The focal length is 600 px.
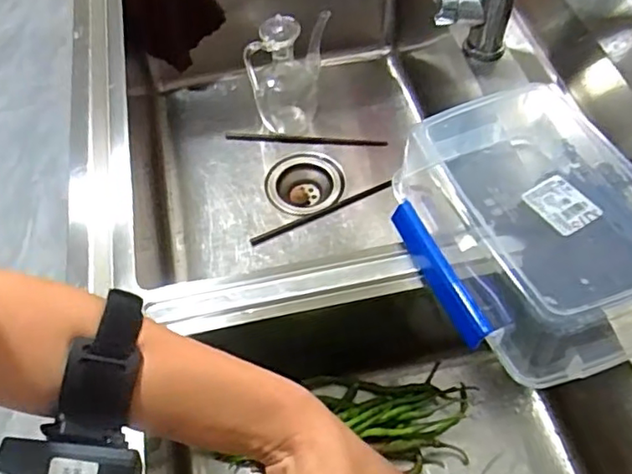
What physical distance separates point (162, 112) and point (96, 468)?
717 millimetres

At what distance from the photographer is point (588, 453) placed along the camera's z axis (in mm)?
620

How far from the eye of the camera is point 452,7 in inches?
26.42

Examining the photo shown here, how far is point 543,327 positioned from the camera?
16.94 inches

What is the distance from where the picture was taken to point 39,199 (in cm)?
160.8

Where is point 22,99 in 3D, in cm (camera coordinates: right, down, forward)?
(-86.9, -40.8, 174.6)

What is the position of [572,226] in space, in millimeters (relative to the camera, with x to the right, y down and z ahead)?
(197, -8, 470)

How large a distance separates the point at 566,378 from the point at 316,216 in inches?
16.22

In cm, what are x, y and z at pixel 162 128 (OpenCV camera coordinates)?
(-23.5, -16.6, 91.4)

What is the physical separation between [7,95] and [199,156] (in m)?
1.221

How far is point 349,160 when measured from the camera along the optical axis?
2.831ft

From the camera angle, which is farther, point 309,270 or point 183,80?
point 183,80

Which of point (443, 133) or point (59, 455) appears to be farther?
point (443, 133)

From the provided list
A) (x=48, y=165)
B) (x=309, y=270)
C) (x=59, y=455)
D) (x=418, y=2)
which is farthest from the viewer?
(x=48, y=165)

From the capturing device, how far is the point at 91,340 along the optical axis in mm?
306

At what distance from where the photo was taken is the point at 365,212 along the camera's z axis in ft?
2.707

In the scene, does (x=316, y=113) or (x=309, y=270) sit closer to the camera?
(x=309, y=270)

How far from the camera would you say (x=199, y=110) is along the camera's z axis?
36.98 inches

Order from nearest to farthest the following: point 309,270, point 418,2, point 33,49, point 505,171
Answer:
point 309,270
point 505,171
point 418,2
point 33,49

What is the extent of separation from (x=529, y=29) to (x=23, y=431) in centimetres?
111.6

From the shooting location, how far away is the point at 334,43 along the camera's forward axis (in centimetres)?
95.6

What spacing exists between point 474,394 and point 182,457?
12.76 inches

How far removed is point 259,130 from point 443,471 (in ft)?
1.742
